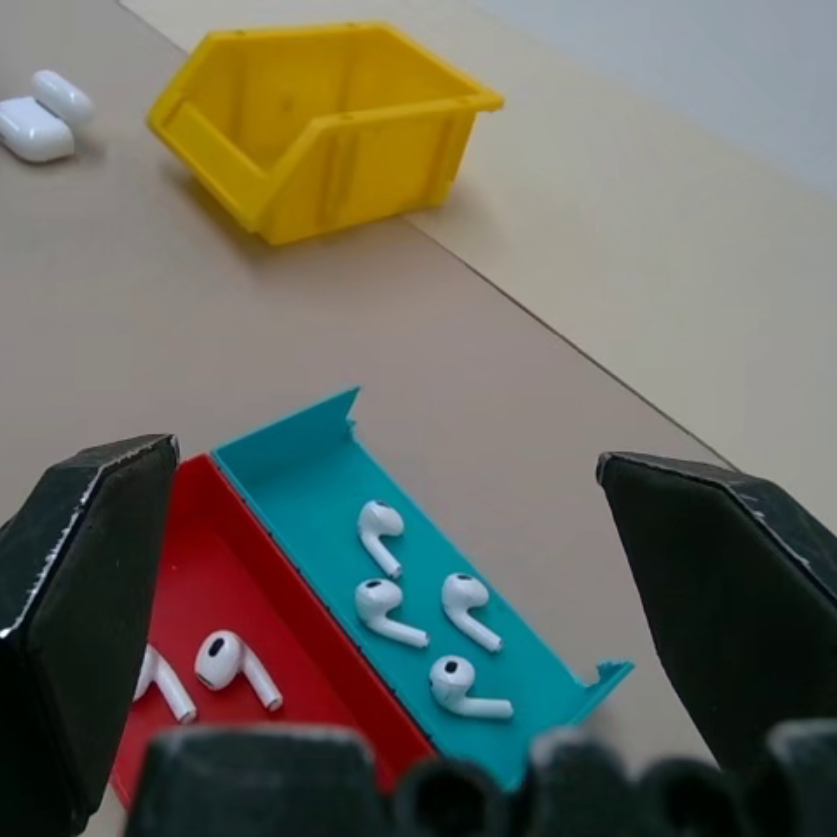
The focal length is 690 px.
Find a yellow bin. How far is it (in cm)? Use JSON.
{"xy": [316, 129], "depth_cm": 33.3}
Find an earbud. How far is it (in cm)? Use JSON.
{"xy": [464, 593], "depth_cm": 24.4}
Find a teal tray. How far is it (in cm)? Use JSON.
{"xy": [306, 475], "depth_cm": 27.7}
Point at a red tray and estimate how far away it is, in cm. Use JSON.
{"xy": [227, 576], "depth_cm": 24.0}
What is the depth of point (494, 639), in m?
0.238
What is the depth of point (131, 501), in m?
0.080
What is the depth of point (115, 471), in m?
0.076
